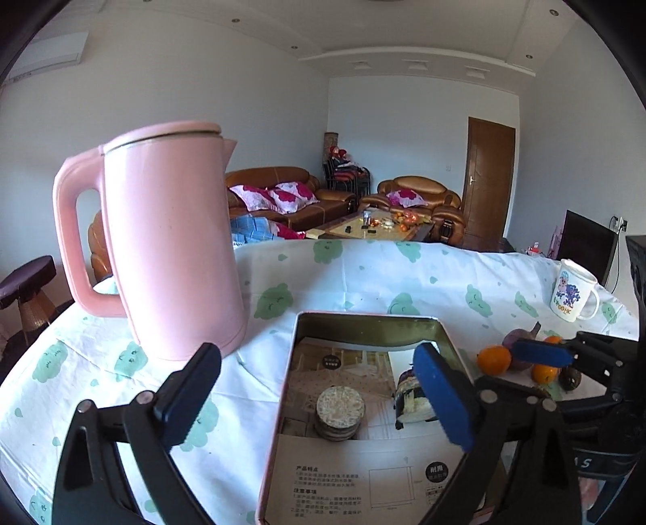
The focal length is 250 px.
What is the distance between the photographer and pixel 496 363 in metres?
0.198

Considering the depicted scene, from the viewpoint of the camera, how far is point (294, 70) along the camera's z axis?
2871mm

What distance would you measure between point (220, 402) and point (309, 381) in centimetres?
8.5

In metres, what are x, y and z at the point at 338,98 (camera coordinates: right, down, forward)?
(0.420, -3.335, 3.752)

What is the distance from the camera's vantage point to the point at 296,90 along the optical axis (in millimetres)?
3069

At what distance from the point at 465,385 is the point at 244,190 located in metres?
2.500

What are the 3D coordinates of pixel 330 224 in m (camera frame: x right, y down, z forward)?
(0.115, -0.405, 1.907)

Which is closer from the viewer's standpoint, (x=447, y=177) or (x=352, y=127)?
(x=447, y=177)

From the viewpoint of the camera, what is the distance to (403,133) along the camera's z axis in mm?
3536

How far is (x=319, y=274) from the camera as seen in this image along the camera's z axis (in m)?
0.350

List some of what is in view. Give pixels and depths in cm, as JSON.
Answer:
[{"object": "shallow rectangular metal tin", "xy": [365, 321], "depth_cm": 24.4}]

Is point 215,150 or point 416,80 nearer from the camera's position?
point 215,150

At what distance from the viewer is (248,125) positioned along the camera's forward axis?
2.603m

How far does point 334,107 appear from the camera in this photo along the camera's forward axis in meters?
3.852

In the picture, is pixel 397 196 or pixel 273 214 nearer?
pixel 273 214

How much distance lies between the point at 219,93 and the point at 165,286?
9.701ft

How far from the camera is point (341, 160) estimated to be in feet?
12.567

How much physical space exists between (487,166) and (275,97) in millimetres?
3512
